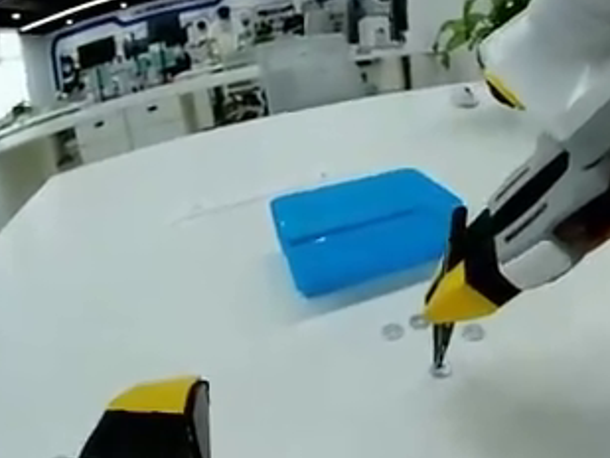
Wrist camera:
Prompt: In terms of distance to the camera, which is greater: the tweezers at (443,346) or the spot at (184,224)? Tell me briefly.
Response: The spot at (184,224), by depth.

Prompt: If I drew a straight line from the spot at (332,127) to the tweezers at (443,346), how long would it be? [cm] Tell me briefly.
Response: About 72.5cm.

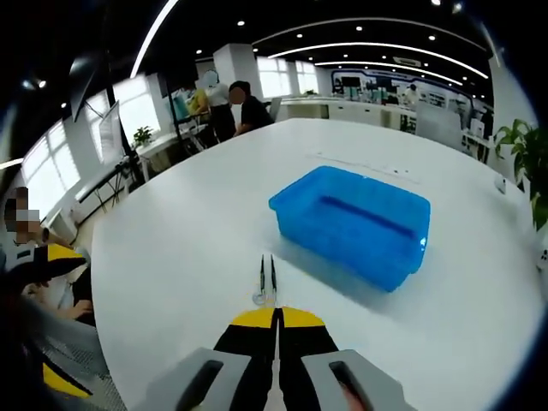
Prompt: In terms of distance to the camera, which is greater: the tweezers at (274,276) or the spot at (234,315)? Tell me briefly.
Response: The tweezers at (274,276), by depth.

Prompt: If I drew a straight line from the spot at (387,126) to the tweezers at (274,276), how long would it be? [cm] Tell me briefly.
Response: About 307.7cm.

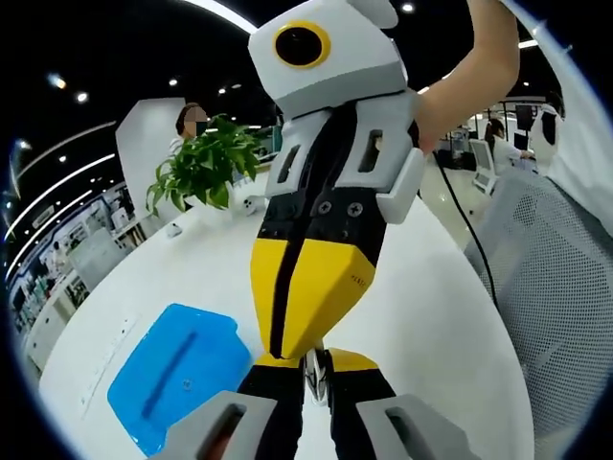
Prompt: In terms of distance to the camera, which is greater: the spot at (240,189) or the spot at (323,191)? Tell me briefly.
Response: The spot at (240,189), by depth.

Prompt: If I drew a straight line from the thin metal tweezers at (315,372) to the spot at (171,231), how long would it be? [cm] Tell me briefly.
Response: About 79.5cm.

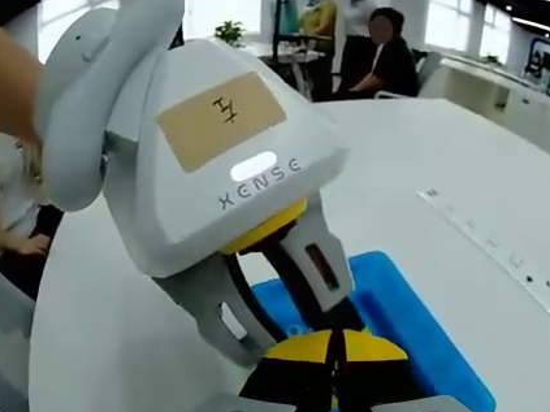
Prompt: In terms of distance to the camera, which is greater: the spot at (191,117) or the white socket strip at (486,242)? Tell me briefly.
Response: The white socket strip at (486,242), by depth.

Prompt: If I drew a straight line from the white socket strip at (486,242) to the spot at (234,29), how long would it be? [cm] Tell me briefly.
Response: About 317.5cm.

